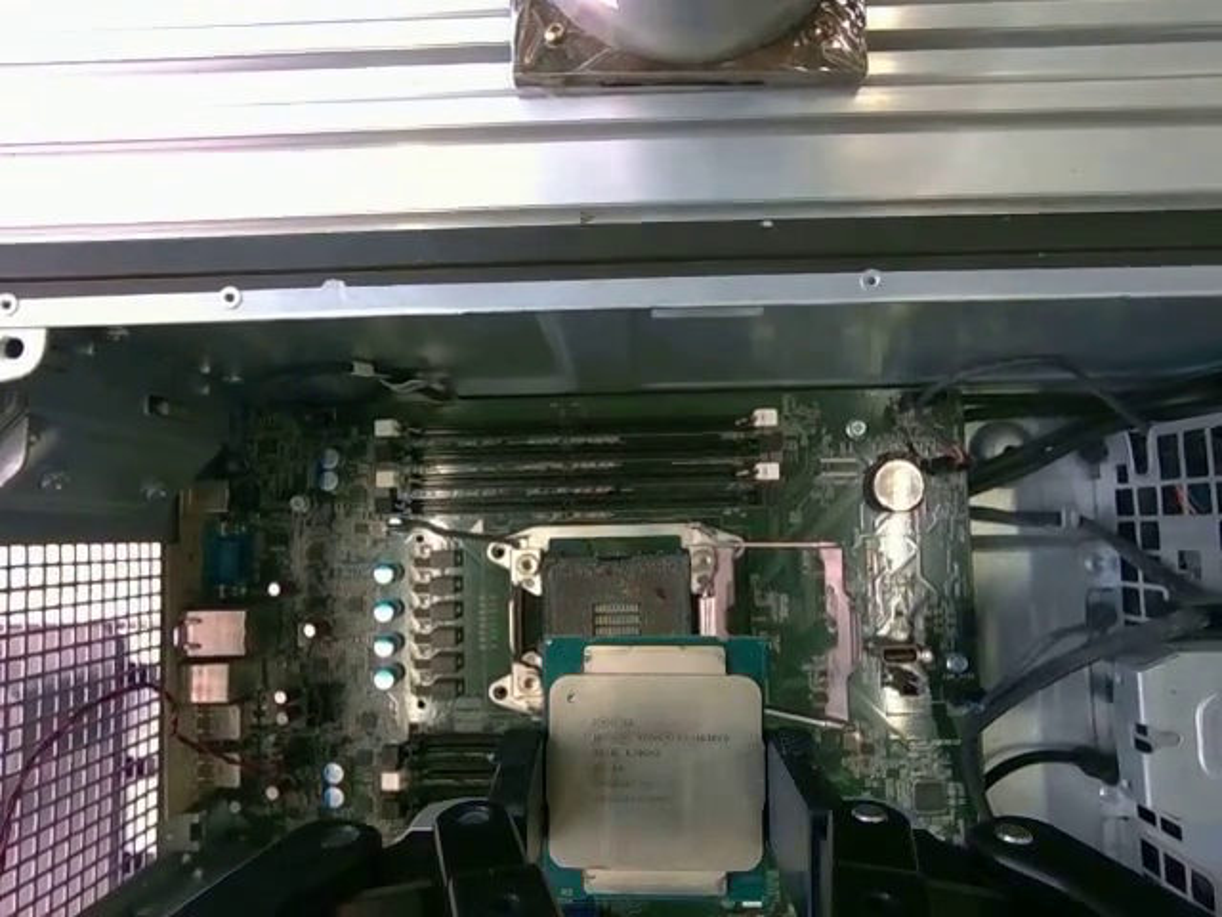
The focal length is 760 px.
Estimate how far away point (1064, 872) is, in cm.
9.7
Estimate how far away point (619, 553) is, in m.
0.30
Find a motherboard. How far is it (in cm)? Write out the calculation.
Pixel: (405, 553)
Edge pixels: (184, 612), (972, 615)
Span in the image = sqrt((972 - 184)^2 + (615 - 612)^2) = 788 px
True span: about 30.1 cm
Depth = focal length * true span / span in the image = 760 * 30.1 / 788 = 29.0 cm
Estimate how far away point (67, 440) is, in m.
0.19
